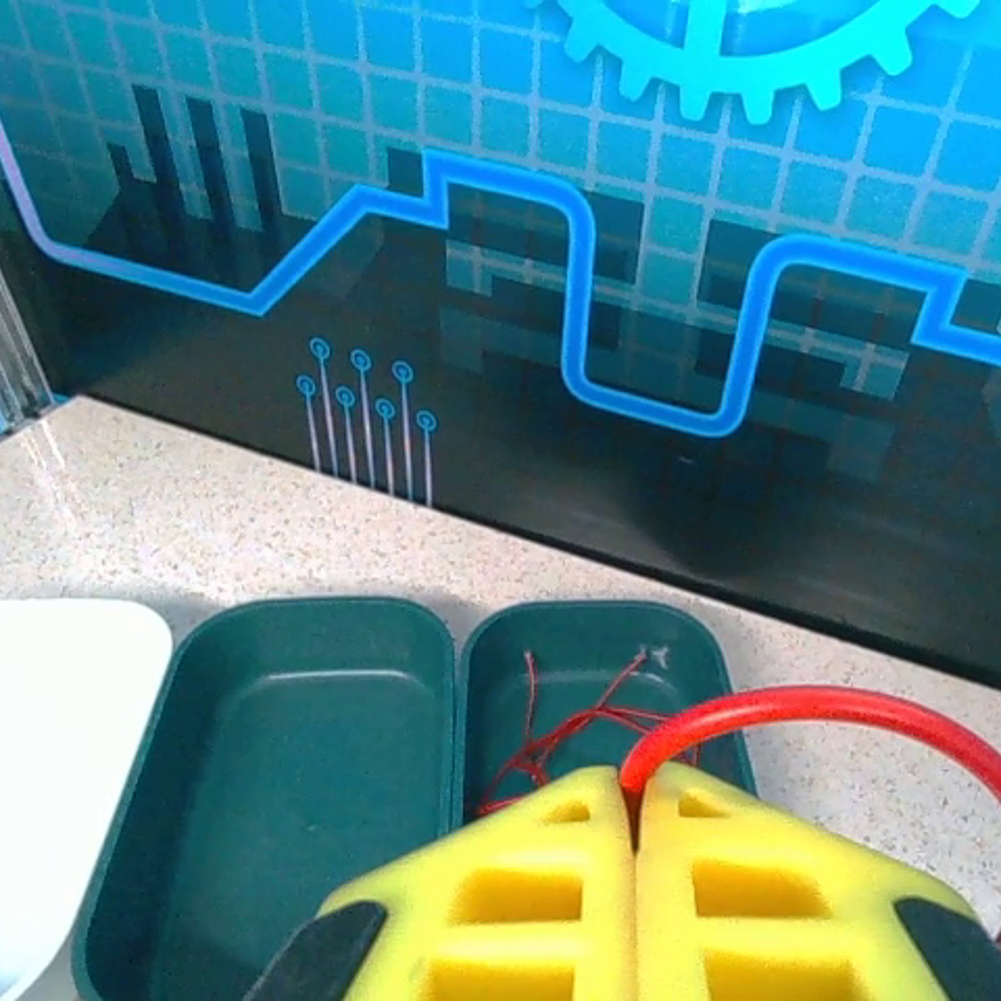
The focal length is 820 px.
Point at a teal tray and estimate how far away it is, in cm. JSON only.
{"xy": [299, 762], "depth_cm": 50.1}
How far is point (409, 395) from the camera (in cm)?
63.4
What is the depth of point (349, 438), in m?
0.69
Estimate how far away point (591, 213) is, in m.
0.50
